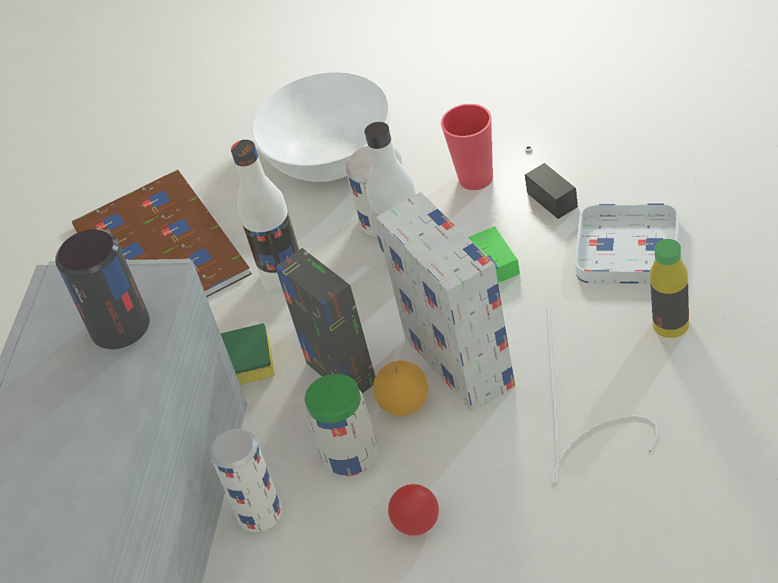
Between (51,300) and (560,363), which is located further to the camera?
(560,363)

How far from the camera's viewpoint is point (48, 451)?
4.932 ft

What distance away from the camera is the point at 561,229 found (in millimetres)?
1953

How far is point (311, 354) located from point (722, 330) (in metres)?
0.498

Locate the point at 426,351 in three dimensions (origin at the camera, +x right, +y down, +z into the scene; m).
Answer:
(0.046, 0.073, 1.813)

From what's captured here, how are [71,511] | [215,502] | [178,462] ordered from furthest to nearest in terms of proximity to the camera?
[215,502] > [178,462] > [71,511]

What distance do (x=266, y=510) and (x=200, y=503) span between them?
2.89 inches

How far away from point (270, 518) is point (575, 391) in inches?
15.29

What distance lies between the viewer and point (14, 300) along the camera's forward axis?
203.6 cm

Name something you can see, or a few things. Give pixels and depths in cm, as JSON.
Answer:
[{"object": "bottle", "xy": [669, 290], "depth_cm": 173.7}]

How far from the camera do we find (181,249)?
203.0cm

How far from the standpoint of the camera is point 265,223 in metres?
1.866

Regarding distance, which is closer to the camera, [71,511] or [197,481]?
[71,511]

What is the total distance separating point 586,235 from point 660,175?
14.6 cm

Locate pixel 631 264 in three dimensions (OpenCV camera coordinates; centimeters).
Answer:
(30.7, -3.4, 188.6)

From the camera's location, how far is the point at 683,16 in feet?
7.244

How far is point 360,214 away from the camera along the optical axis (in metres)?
1.978

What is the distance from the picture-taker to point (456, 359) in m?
1.717
